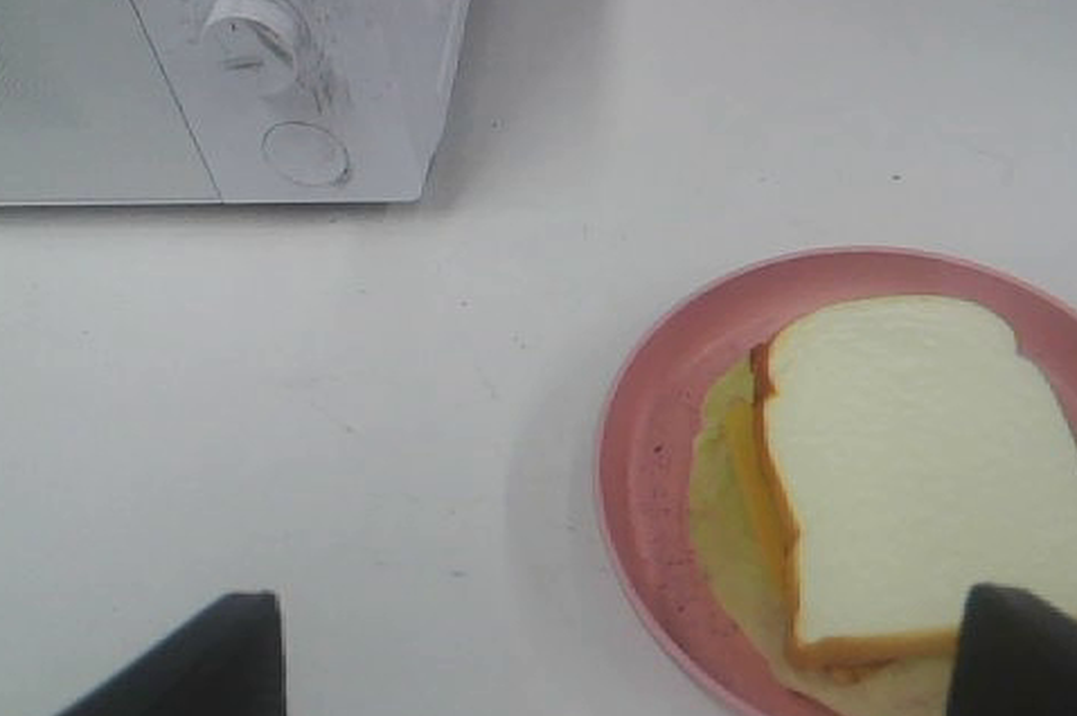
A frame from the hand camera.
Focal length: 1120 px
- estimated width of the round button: 3.5 centimeters
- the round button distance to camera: 48.9 centimeters
